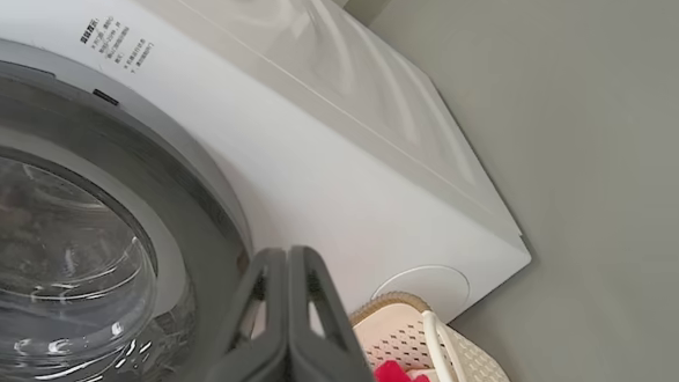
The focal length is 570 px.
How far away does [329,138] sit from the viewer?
1.596ft

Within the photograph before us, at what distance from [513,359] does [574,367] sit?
2.62 inches

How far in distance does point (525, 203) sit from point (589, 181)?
7.6 cm

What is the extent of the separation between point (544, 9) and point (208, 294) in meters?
0.609

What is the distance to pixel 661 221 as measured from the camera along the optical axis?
22.01 inches

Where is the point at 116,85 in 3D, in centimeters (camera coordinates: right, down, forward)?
(-17.0, -8.0, 41.7)

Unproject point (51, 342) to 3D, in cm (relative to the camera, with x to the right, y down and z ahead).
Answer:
(-32.1, 16.8, 58.8)

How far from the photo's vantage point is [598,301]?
1.867ft

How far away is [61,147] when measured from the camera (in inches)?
15.72

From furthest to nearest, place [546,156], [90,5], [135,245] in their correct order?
[546,156], [135,245], [90,5]

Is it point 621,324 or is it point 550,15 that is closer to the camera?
point 621,324

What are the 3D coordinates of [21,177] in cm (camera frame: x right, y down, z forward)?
(-27.9, -1.2, 46.7)

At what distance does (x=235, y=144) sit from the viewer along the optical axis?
469mm

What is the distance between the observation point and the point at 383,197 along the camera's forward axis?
1.757 ft

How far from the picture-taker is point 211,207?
457 millimetres

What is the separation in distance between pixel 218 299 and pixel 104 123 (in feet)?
0.682

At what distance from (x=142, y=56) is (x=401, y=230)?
292 millimetres

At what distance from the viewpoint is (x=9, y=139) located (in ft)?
1.297

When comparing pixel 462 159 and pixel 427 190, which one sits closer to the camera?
pixel 427 190

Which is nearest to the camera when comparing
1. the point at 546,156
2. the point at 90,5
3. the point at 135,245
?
the point at 90,5

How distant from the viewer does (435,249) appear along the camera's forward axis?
0.590 metres

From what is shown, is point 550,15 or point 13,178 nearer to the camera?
point 13,178

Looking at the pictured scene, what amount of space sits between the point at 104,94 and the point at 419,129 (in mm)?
372
